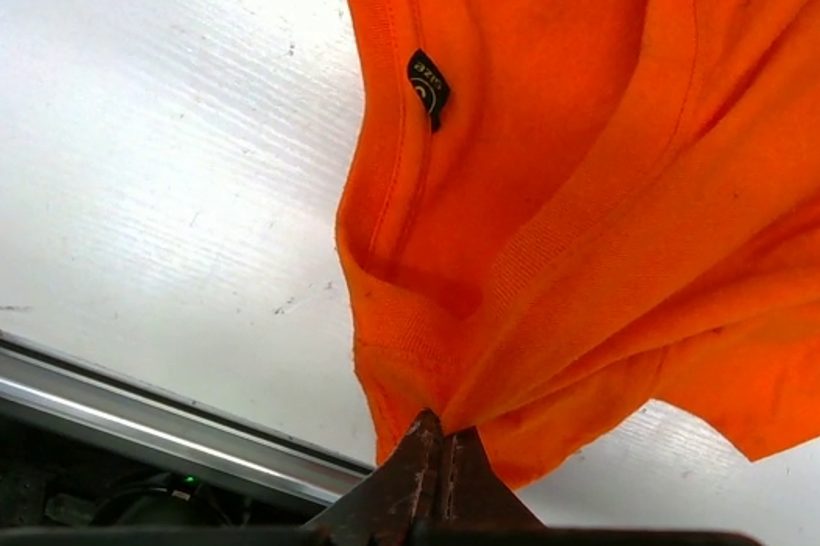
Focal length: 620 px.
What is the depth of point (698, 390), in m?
0.260
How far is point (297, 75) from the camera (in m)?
0.216
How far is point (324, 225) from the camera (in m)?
0.238
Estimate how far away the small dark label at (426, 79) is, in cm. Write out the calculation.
Real size ≈ 2.1 cm
Opposite edges: (415, 53), (442, 114)
Apparent size = √((442 - 415)² + (114 - 53)²) = 67 px
Distance = focal length · real size / apparent size = 620 · 2.1 / 67 = 19.4 cm
